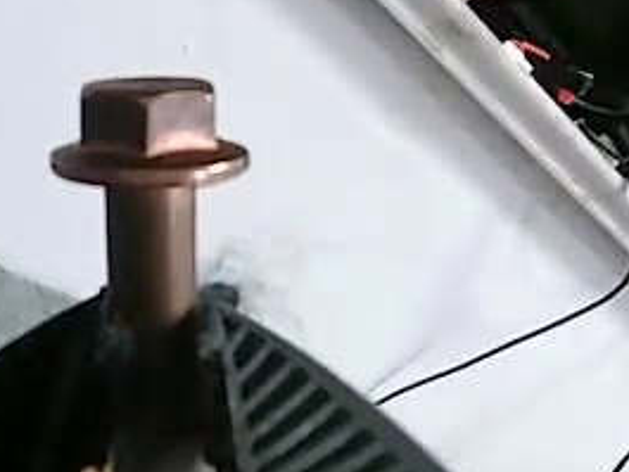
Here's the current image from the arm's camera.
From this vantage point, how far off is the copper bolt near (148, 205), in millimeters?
Around 114 mm.

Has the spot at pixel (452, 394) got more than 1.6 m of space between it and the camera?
No.

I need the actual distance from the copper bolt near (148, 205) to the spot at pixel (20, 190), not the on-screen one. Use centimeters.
roughly 45.1 cm

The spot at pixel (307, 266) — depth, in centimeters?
68.9 cm or so.

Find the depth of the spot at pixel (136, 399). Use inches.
Around 4.7 in.

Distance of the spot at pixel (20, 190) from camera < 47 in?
Yes.

